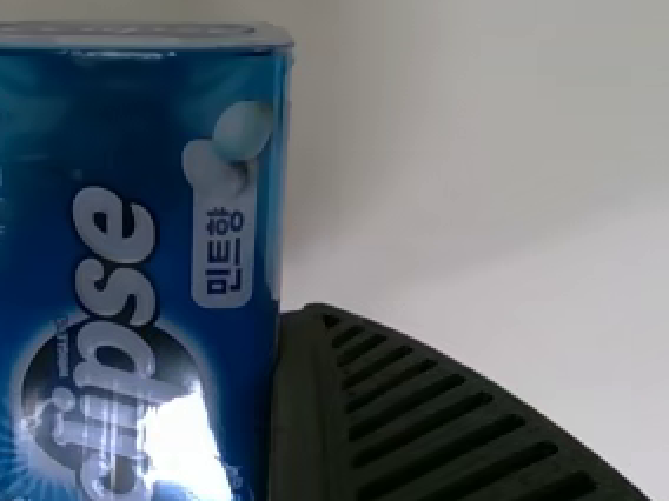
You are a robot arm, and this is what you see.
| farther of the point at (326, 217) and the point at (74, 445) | the point at (326, 217) |
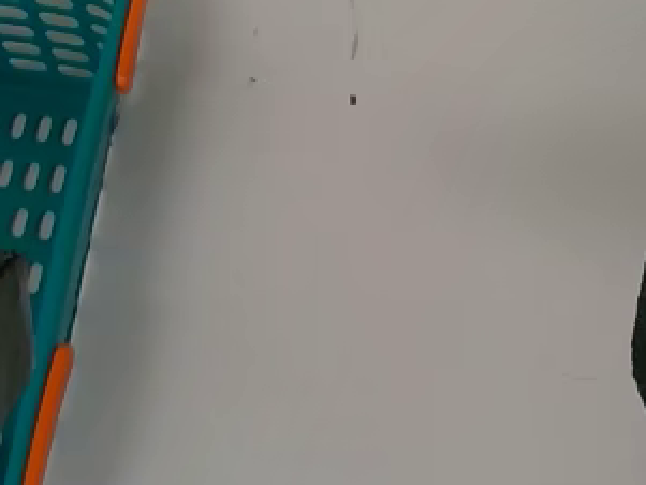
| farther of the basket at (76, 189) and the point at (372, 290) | the point at (372, 290) |
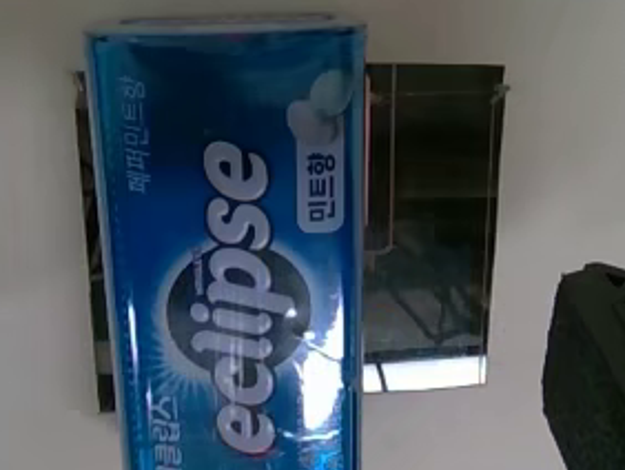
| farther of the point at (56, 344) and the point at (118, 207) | the point at (56, 344) |
